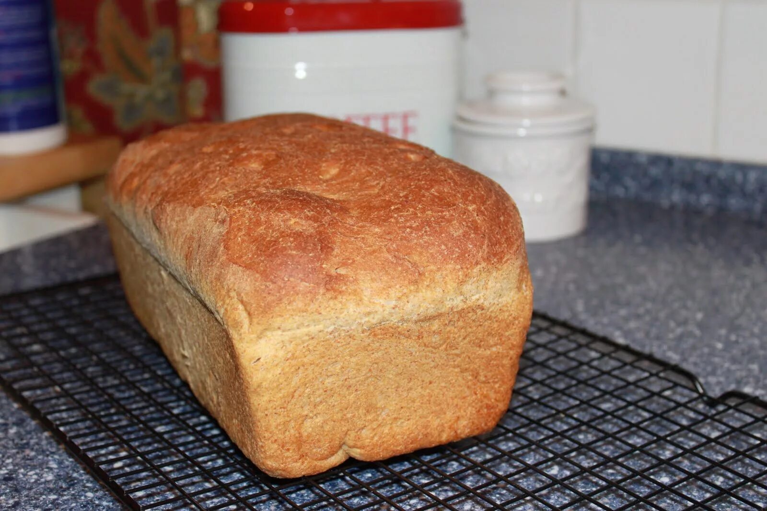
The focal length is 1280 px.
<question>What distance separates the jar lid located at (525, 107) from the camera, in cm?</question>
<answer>81.9</answer>
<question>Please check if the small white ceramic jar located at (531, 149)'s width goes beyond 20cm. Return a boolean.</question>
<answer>false</answer>
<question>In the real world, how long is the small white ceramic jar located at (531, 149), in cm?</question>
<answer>11.4</answer>
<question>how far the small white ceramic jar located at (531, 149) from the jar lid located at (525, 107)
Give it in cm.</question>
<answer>3.3</answer>
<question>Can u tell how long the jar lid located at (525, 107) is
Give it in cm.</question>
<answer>8.6</answer>
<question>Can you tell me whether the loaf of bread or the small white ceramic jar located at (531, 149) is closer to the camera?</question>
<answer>loaf of bread</answer>
